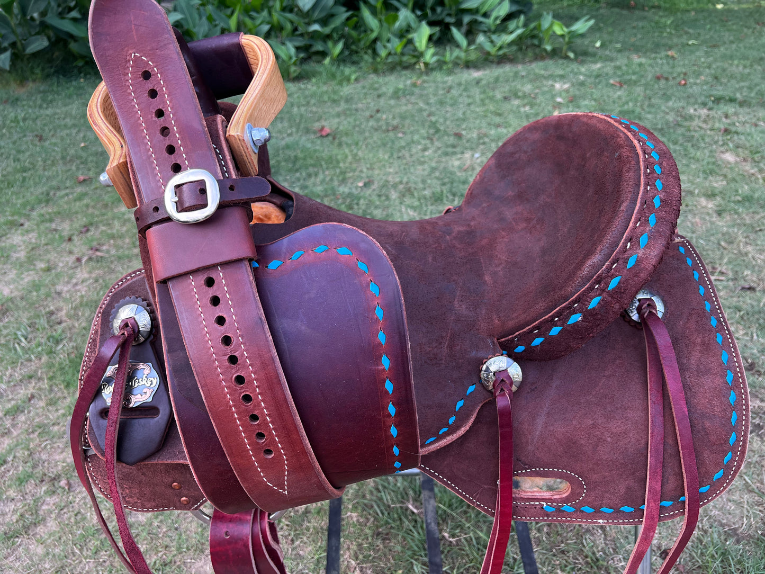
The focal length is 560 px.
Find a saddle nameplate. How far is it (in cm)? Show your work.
Position in the image: (134, 384)
Edges: (101, 389), (158, 379)
Size in the image = √((158 − 101)² + (389 − 379)²) = 58 px
Actual size ≈ 5.9 cm
Depth = focal length × actual size ÷ size in the image = 560 × 5.9 ÷ 58 = 57.0 cm
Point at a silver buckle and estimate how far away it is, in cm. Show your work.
Position in the image: (198, 212)
Edges: (168, 214), (215, 179)
Size in the image = √((215 − 168)² + (214 − 179)²) = 59 px
Actual size ≈ 4.9 cm
Depth = focal length × actual size ÷ size in the image = 560 × 4.9 ÷ 59 = 46.5 cm
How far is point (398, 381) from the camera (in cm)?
47.5
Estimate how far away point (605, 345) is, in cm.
63.0
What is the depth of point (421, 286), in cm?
58.7
